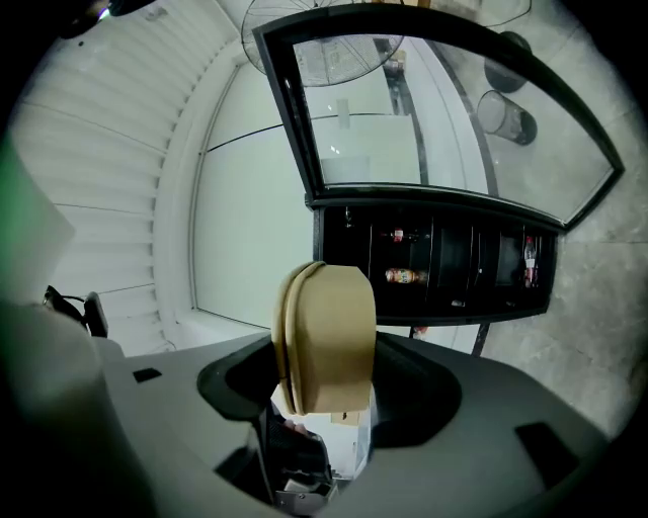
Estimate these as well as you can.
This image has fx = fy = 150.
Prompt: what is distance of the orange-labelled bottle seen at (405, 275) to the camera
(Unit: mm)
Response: 632 mm

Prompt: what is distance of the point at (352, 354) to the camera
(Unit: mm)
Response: 75 mm

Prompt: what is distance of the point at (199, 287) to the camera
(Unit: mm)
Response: 1441 mm

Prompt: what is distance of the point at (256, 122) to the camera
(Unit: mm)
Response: 1197 mm

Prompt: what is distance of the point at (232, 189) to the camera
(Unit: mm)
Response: 1277 mm

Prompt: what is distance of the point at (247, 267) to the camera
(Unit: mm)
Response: 1268 mm

